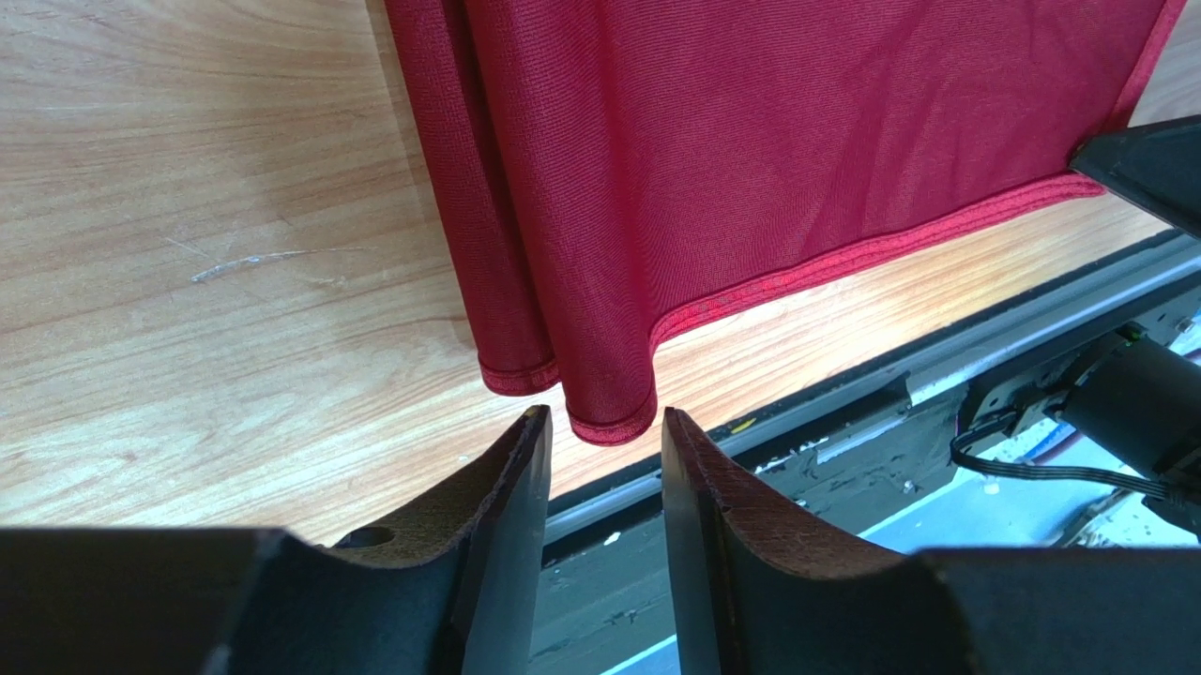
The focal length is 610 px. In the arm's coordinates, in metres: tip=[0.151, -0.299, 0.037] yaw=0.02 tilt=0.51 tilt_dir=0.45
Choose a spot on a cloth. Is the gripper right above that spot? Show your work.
Cloth: at (698, 153)
Going straight down, the gripper lands at: (602, 416)
Offset right in the image: about 0.037 m
Offset up in the image: about 0.051 m
Image right, in the arm's axes = (cos(yaw), sin(yaw)) = (cos(0.02), sin(0.02)) = (1.000, 0.020)
Image up, in the arm's axes = (-sin(yaw), cos(yaw)) = (-0.020, 1.000)
Move = offset right * image right + offset up * image up = 0.037 * (1.000, 0.020) + 0.051 * (-0.020, 1.000) = (0.036, 0.052) m
Goal = tip + move = (0.151, -0.299) + (0.036, 0.052) = (0.187, -0.247) m
Length of the move = sqrt(0.036^2 + 0.052^2) = 0.063 m
Lined up (within 0.02 m)? 0.063 >= 0.02, so no
